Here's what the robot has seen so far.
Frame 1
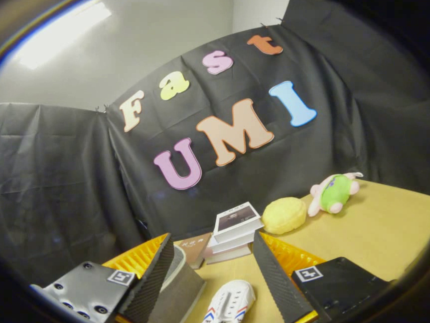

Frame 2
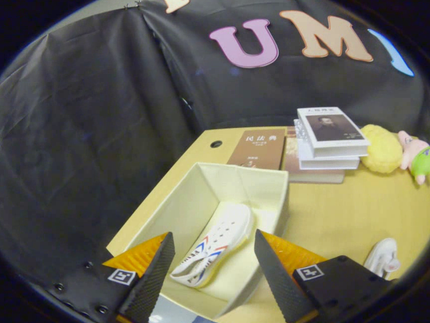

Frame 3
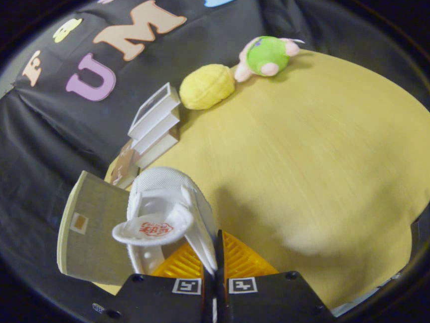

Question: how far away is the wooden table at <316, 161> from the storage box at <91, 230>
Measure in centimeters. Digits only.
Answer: 38.8

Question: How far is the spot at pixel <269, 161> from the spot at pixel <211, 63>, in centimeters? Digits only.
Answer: 71.5

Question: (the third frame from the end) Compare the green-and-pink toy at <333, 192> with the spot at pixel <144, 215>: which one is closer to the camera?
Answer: green-and-pink toy at <333, 192>

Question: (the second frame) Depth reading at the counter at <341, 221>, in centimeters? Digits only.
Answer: 26.6

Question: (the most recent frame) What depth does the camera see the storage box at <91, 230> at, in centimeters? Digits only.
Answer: 21.1

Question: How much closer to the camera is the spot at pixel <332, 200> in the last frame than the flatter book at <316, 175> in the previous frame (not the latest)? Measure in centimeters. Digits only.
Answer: 23.0

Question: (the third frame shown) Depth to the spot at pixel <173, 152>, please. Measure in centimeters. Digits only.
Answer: 42.2

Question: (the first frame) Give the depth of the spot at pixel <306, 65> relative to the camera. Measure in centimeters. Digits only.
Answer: 73.5

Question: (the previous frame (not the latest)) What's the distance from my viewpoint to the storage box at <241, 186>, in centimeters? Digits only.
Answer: 31.8

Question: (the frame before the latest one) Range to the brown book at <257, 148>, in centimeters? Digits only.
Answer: 54.5

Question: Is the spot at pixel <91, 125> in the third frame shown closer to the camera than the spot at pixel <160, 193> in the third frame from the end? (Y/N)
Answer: Y

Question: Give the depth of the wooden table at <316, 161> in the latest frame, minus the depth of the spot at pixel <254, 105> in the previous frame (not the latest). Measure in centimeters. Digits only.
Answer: -68.5

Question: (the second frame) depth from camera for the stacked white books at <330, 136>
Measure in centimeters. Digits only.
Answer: 35.6

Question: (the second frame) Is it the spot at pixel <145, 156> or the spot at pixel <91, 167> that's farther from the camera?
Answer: spot at pixel <145, 156>

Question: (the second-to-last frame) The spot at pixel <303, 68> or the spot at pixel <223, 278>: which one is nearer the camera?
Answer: spot at pixel <223, 278>

